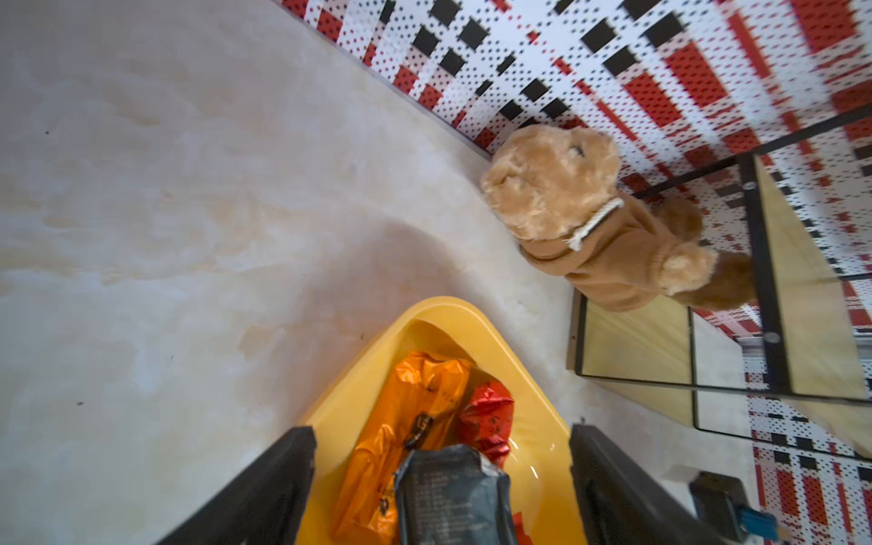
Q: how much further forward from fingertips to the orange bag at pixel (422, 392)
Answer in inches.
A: The axial distance from the jaws to the orange bag at pixel (422, 392) is 4.2 in.
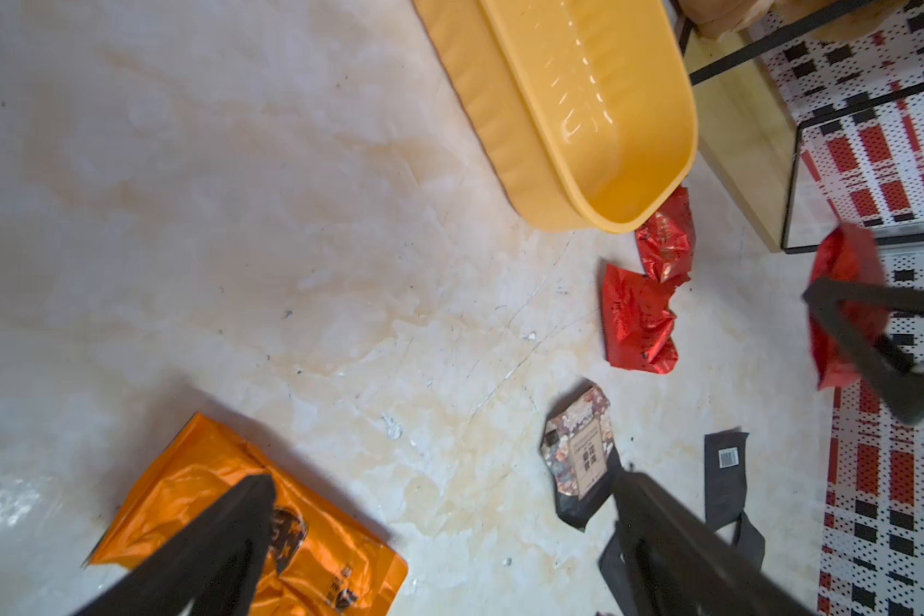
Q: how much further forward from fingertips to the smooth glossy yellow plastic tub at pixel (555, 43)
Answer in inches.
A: The axial distance from the jaws to the smooth glossy yellow plastic tub at pixel (555, 43) is 11.1 in.
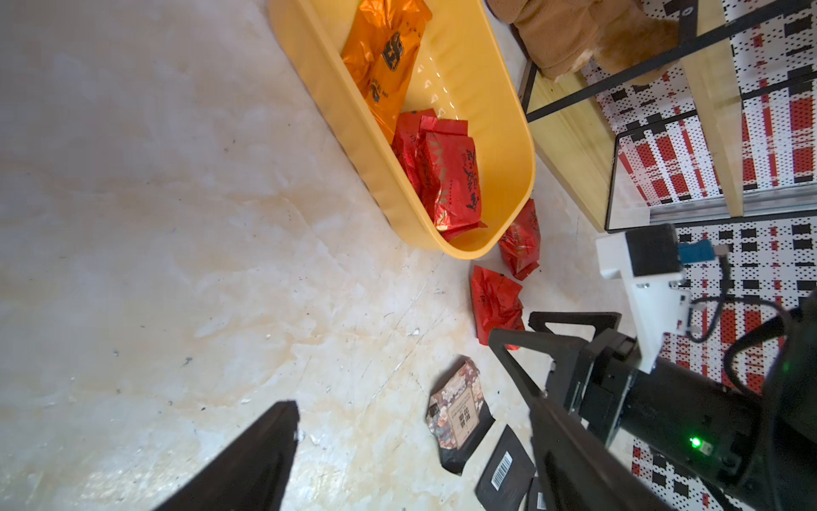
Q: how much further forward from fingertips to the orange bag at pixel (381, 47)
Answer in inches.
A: The axial distance from the jaws to the orange bag at pixel (381, 47) is 8.8 in.
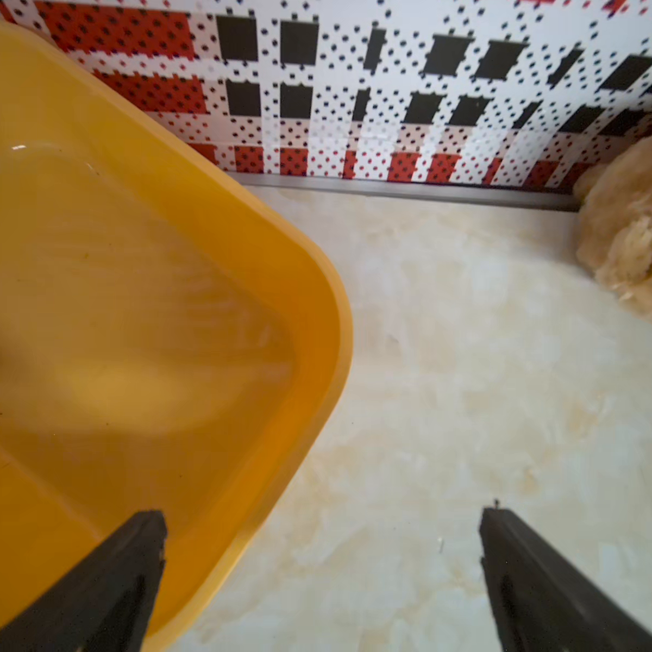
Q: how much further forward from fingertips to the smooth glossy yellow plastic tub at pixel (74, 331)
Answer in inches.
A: The axial distance from the jaws to the smooth glossy yellow plastic tub at pixel (74, 331) is 4.4 in.
